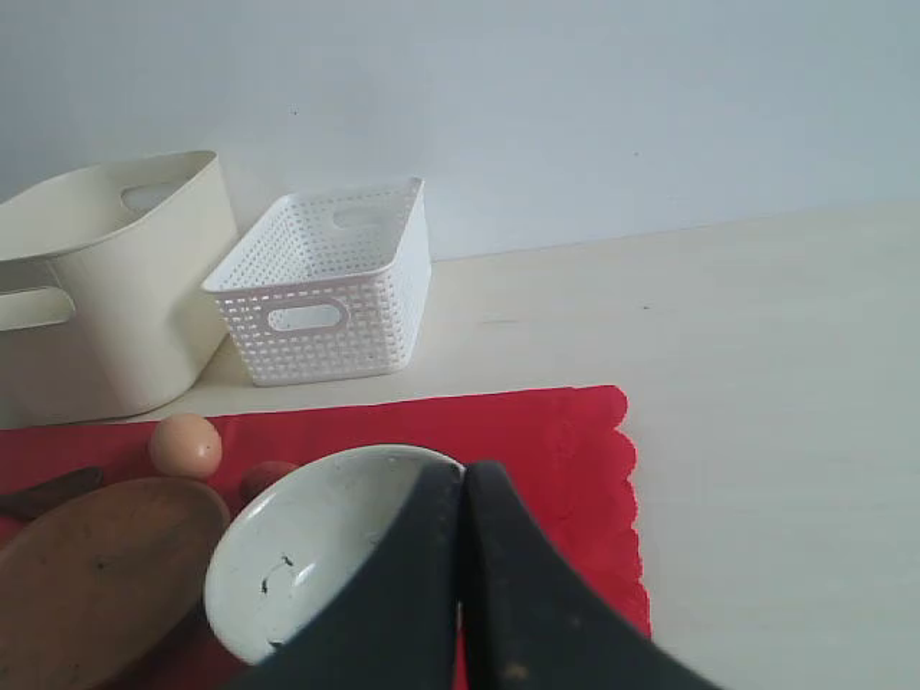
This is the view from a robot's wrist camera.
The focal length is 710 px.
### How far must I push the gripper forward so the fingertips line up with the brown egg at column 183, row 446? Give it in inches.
11.2 in along the approach axis.

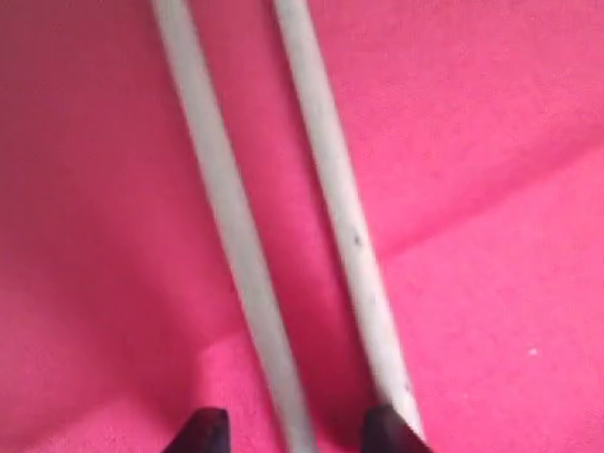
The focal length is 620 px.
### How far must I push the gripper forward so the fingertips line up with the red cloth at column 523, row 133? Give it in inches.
0.4 in along the approach axis.

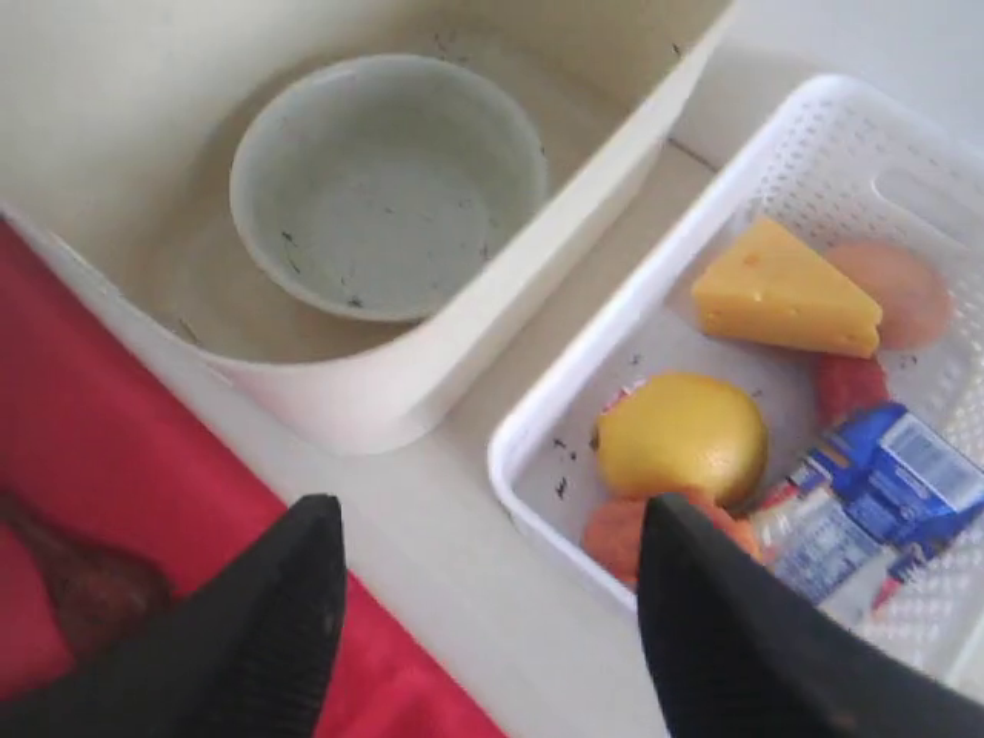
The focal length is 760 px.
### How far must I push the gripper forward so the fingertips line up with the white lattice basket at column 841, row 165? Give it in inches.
8.6 in along the approach axis.

